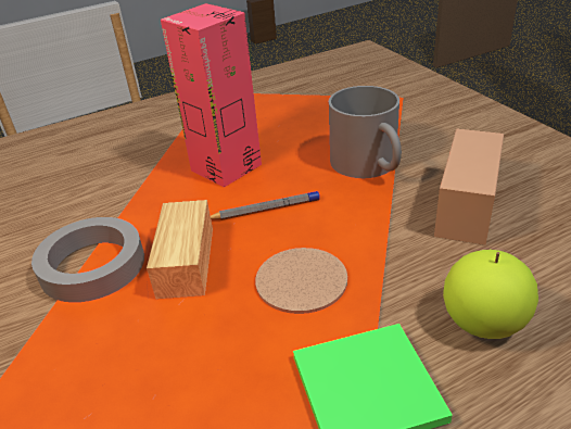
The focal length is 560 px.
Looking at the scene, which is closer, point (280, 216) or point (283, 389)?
point (283, 389)

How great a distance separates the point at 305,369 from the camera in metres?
0.450

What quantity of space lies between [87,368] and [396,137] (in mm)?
393

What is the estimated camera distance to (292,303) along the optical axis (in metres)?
0.519

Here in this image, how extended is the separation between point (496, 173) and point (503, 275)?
0.160 metres

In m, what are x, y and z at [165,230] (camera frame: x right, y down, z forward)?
(-0.119, 0.016, 0.561)

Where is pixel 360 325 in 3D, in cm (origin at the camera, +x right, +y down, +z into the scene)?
(6.7, 9.8, 49.7)

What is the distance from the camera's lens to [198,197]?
2.230 ft

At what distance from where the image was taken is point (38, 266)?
21.94 inches

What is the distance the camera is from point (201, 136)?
0.672 meters

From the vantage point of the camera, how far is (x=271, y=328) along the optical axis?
50.1 centimetres

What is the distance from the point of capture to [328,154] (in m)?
0.738

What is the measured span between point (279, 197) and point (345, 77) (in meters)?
0.357

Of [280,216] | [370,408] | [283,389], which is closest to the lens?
[370,408]

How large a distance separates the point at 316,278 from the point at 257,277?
0.057 metres

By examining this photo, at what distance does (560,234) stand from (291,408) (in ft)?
1.126

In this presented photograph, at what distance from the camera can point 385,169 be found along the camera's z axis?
0.663 metres

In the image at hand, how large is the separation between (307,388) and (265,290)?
0.124 metres

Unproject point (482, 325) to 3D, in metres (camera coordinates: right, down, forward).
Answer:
(0.157, 0.088, 0.445)

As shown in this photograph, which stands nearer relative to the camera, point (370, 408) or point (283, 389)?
point (370, 408)

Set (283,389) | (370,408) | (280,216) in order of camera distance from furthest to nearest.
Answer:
(280,216)
(283,389)
(370,408)

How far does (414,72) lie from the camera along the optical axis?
0.938 m
